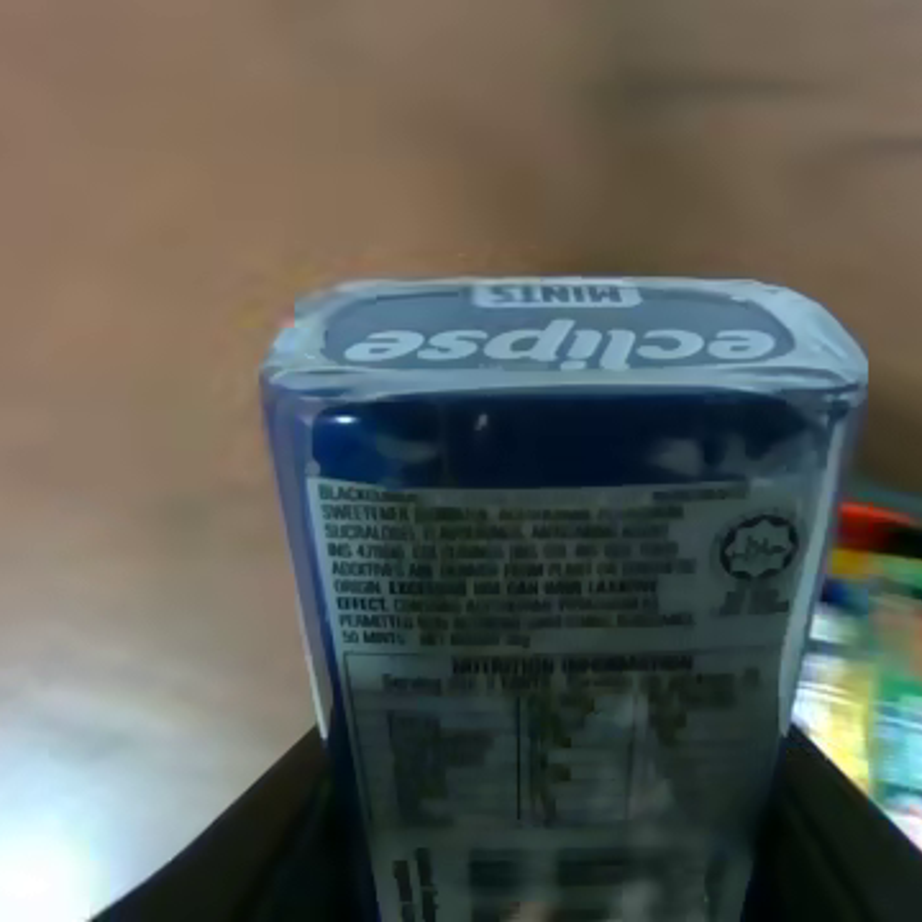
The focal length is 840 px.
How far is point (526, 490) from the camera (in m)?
0.06
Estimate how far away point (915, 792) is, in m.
0.24
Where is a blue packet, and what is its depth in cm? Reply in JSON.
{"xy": [559, 439], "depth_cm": 6.2}
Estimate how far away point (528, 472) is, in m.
0.06
